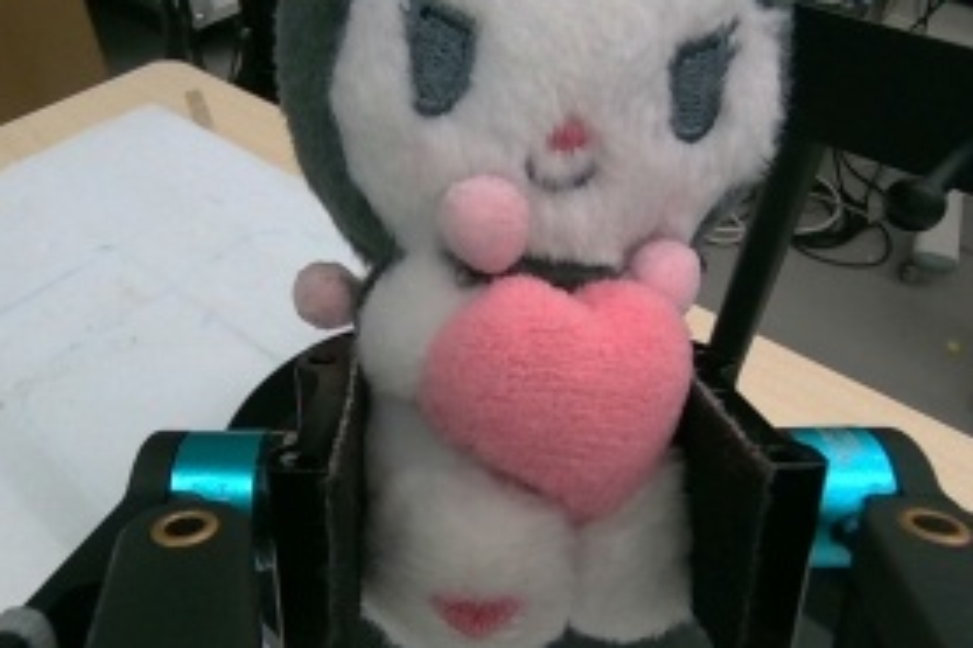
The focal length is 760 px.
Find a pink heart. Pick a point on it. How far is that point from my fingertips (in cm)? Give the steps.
Where the fingertips would meet: at (490, 414), depth ≈ 11.2 cm
Pink heart: at (561, 383), depth ≈ 7.7 cm
Ahead = object depth - fingertip depth = 7.7 - 11.2 = -3.5 cm
Right of the fingertips ≈ 0.4 cm
Down from the fingertips ≈ -0.5 cm
Distance = sqrt(ahead^2 + right^2 + down^2) = sqrt((-3.5)^2 + 0.4^2 + (-0.5)^2) = 3.6 cm
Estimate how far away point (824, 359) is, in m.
1.247
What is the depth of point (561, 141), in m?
0.077
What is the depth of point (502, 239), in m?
0.078
